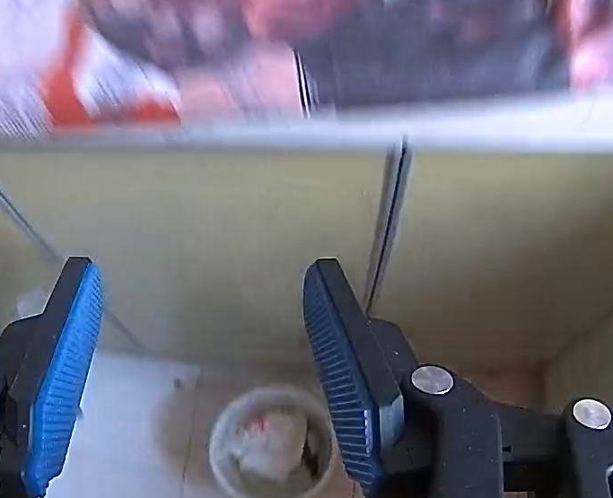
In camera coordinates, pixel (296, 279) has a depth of 54.3 cm.
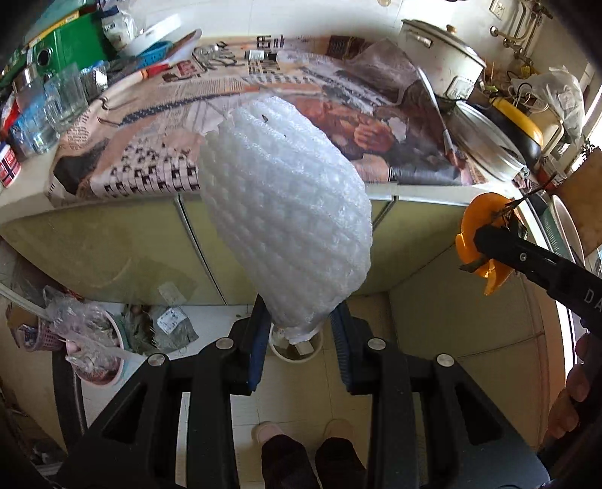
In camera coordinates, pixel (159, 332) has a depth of 69.2 cm.
